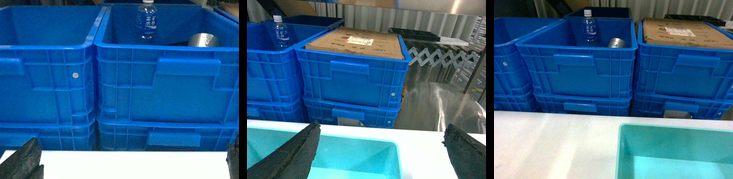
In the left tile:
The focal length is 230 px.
**How big is the sideways gap from the hand to the empty blue box at (16, 66), and which way? Roughly is fine. Write numbers in words.**
seventeen centimetres to the left

**From the fingertips, how far forward (along the gripper axis) is the empty blue box at (16, 66)? Roughly is fine. Write numbers in words.**
twenty-six centimetres

